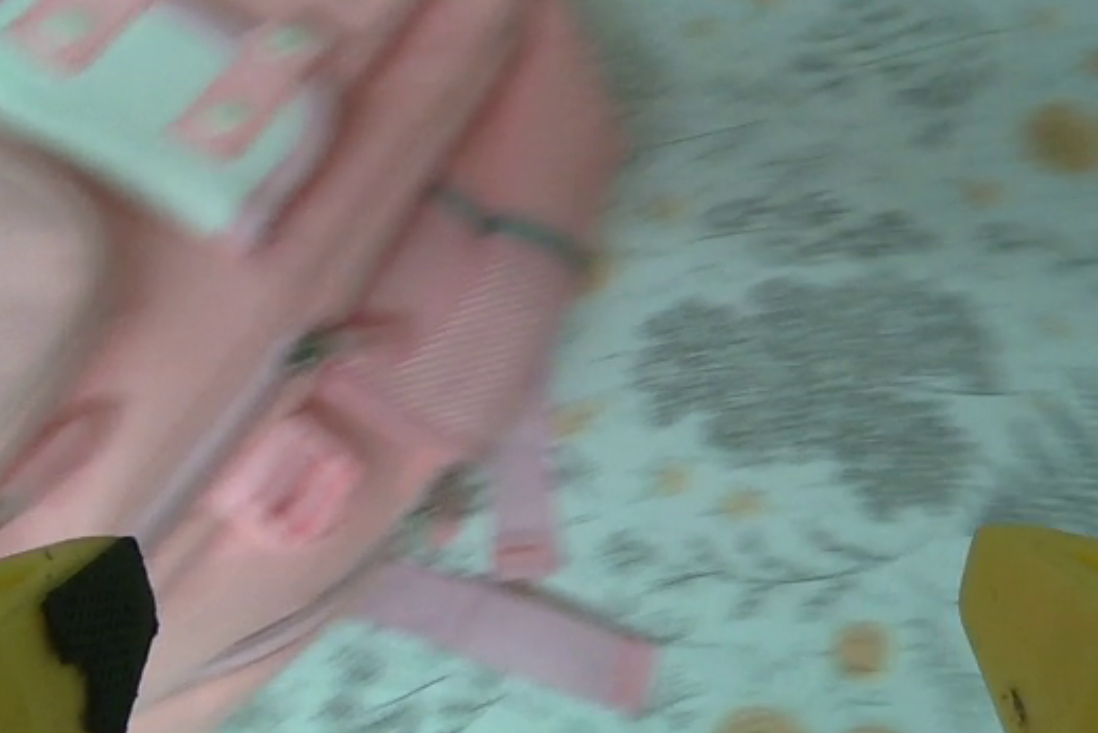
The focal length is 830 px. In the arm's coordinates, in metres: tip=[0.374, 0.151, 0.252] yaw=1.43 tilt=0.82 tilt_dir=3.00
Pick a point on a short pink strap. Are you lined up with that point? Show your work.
Short pink strap: at (512, 632)
Spot straight below the gripper: (548, 586)
Offset right in the picture ≈ -0.014 m
Offset up in the picture ≈ -0.016 m
Picture right, in the arm's axes = (cos(yaw), sin(yaw)) = (cos(1.43), sin(1.43)) = (0.140, 0.990)
Picture up, in the arm's axes = (-sin(yaw), cos(yaw)) = (-0.990, 0.140)
Move = offset right * picture right + offset up * picture up = -0.014 * (0.140, 0.990) + (-0.016) * (-0.990, 0.140) = (0.014, -0.016) m
New position = tip + move = (0.374, 0.151) + (0.014, -0.016) = (0.388, 0.135) m
Length of the move = sqrt(0.014^2 + (-0.016)^2) = 0.021 m
Lined up (within 0.02 m)? 0.021 >= 0.02, so no
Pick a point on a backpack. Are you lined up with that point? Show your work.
Backpack: at (239, 132)
Spot straight below the gripper: (548, 586)
Offset right in the picture ≈ -0.092 m
Offset up in the picture ≈ 0.129 m
Picture right, in the arm's axes = (cos(yaw), sin(yaw)) = (cos(1.43), sin(1.43)) = (0.140, 0.990)
Picture up, in the arm's axes = (-sin(yaw), cos(yaw)) = (-0.990, 0.140)
Move = offset right * picture right + offset up * picture up = -0.092 * (0.140, 0.990) + 0.129 * (-0.990, 0.140) = (-0.141, -0.073) m
New position = tip + move = (0.374, 0.151) + (-0.141, -0.073) = (0.233, 0.078) m
Length of the move = sqrt((-0.141)^2 + (-0.073)^2) = 0.159 m
Lined up (within 0.02 m)? 0.159 >= 0.02, so no
